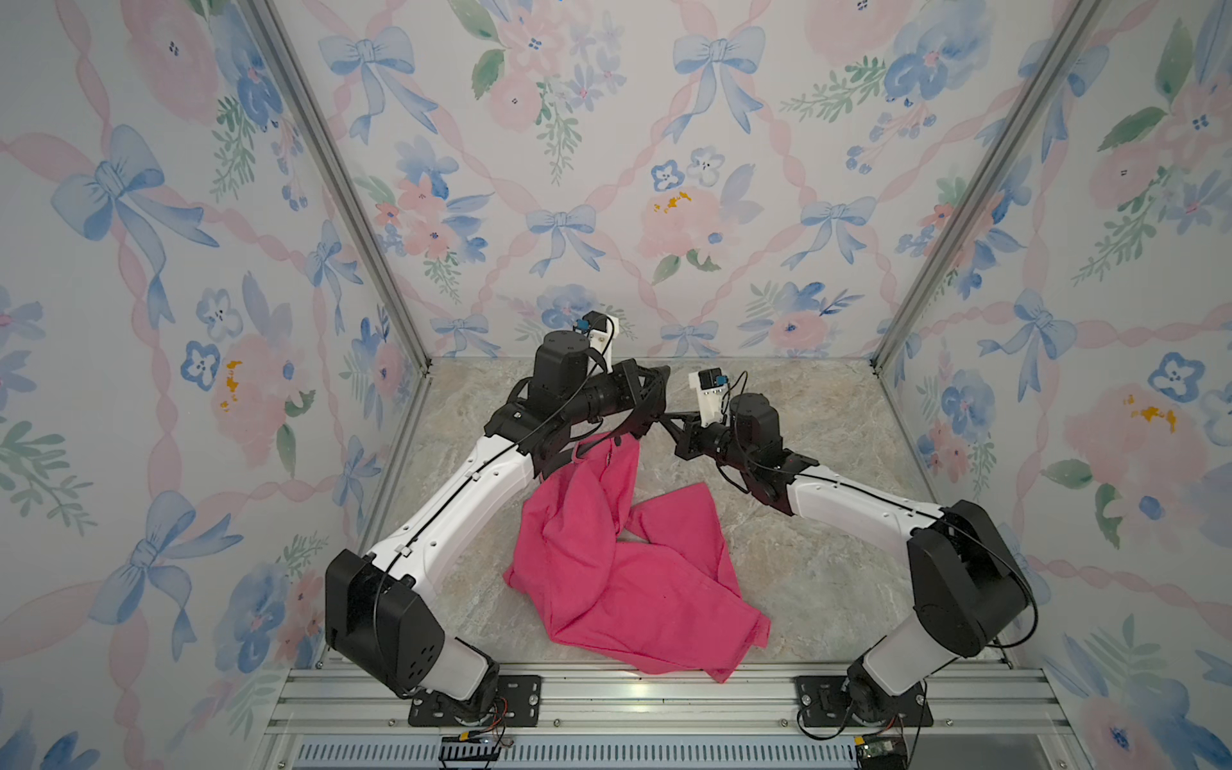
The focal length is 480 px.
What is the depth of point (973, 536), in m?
0.471
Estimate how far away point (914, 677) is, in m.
0.588
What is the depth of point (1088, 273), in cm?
71.1
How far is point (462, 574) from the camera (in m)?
0.891
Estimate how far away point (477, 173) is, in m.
0.908
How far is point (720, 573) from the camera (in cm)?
86.7
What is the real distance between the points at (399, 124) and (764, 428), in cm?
80.1
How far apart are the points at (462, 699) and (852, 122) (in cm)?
109.3
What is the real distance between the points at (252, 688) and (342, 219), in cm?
81.0
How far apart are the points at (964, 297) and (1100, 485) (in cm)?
44.1
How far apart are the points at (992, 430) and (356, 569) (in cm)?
105.2
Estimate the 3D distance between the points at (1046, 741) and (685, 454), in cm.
69.8
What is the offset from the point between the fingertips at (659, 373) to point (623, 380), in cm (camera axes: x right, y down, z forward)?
-5.6, 1.6, -9.0
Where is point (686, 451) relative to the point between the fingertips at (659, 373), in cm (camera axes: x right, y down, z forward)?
4.6, 12.3, 3.2
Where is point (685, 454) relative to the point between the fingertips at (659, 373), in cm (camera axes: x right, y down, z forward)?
4.5, 12.8, 3.1
